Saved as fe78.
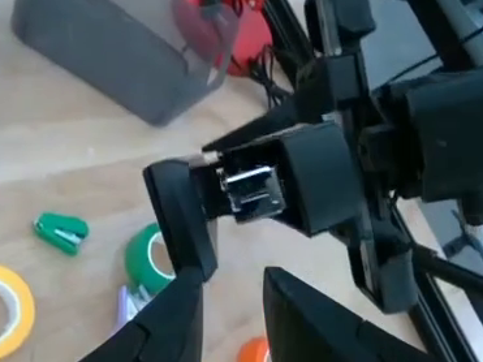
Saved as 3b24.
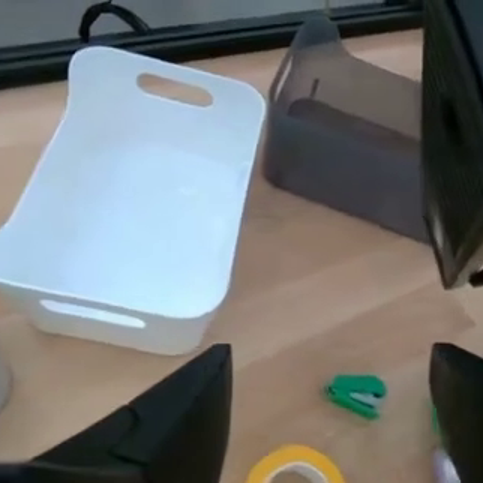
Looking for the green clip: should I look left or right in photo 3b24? right
